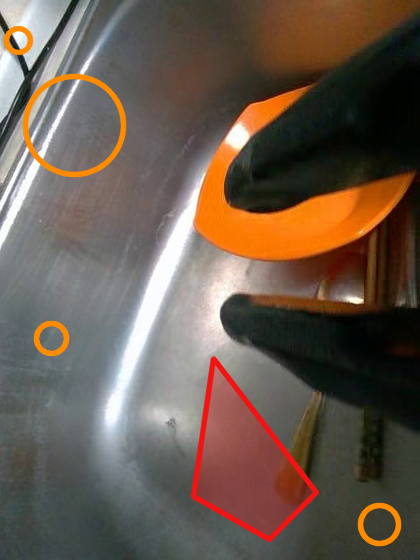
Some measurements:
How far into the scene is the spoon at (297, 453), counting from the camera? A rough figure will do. approximately 26 centimeters
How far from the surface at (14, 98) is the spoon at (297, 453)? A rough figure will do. approximately 45 centimeters
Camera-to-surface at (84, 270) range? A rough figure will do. approximately 35 centimeters
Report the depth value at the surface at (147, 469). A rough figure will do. approximately 33 centimeters
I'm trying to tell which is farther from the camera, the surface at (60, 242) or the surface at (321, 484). the surface at (60, 242)
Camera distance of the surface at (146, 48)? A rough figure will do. approximately 33 centimeters
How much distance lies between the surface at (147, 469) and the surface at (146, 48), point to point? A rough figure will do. approximately 40 centimeters
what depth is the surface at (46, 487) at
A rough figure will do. approximately 29 centimeters
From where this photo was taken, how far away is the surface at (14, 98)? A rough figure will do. approximately 38 centimeters
